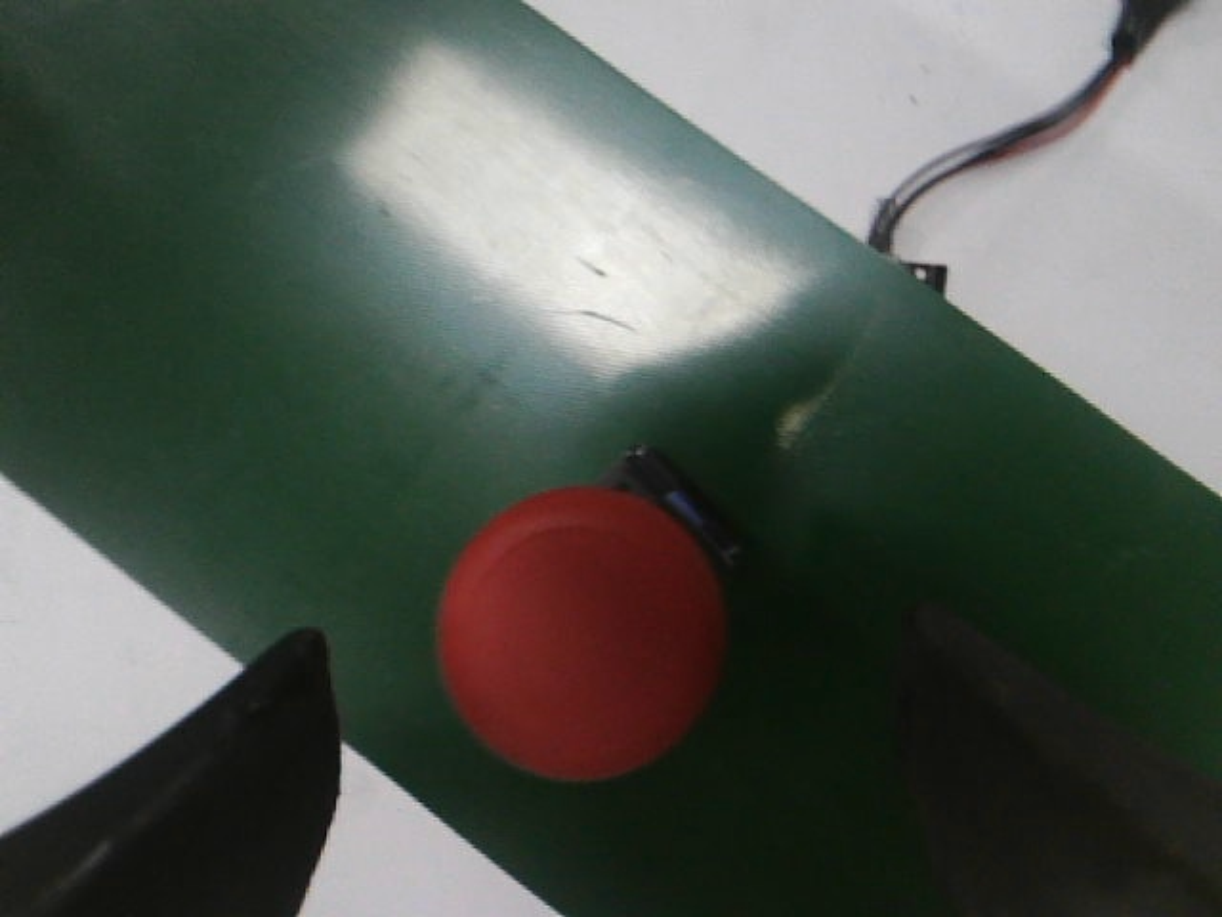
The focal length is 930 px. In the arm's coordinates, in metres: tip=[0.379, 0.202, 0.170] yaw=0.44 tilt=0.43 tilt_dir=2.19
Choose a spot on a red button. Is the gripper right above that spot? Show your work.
Red button: pixel (583, 612)
Spot straight below the gripper: (624, 688)
Gap right in the picture ≈ -0.006 m
Gap up in the picture ≈ 0.009 m
Picture right, in the arm's axes = (cos(yaw), sin(yaw)) = (cos(0.44), sin(0.44)) = (0.905, 0.426)
Picture up, in the arm's axes = (-sin(yaw), cos(yaw)) = (-0.426, 0.905)
Move = gap right × picture right + gap up × picture up = -0.006 × (0.905, 0.426) + 0.009 × (-0.426, 0.905) = (-0.009, 0.006) m
Target = tip + move = (0.379, 0.202) + (-0.009, 0.006) = (0.370, 0.208) m
Length of the move = √((-0.009)² + 0.006²) = 0.011 m
Lined up (within 0.02 m)? 0.011 < 0.02, so yes
